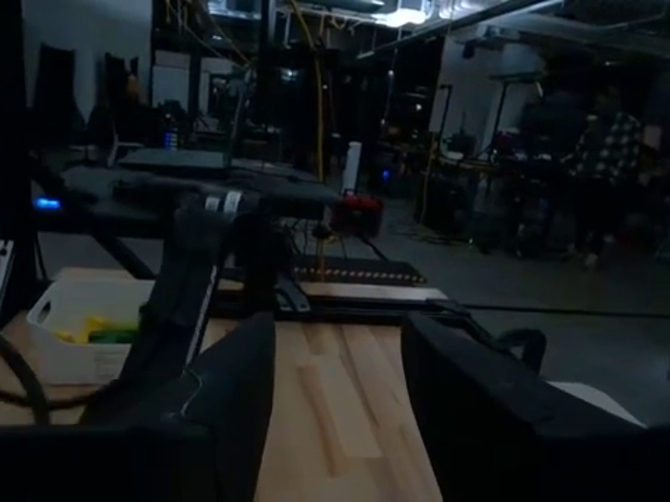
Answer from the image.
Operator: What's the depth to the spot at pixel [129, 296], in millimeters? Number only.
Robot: 605
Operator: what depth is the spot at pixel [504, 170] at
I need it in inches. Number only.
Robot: 184.1
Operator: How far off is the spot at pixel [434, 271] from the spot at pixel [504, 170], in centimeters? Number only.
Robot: 160.8
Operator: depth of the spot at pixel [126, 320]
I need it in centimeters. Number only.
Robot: 60.4
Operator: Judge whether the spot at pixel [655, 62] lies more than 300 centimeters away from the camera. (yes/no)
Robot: Yes.
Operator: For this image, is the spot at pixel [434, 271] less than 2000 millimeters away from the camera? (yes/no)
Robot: No.
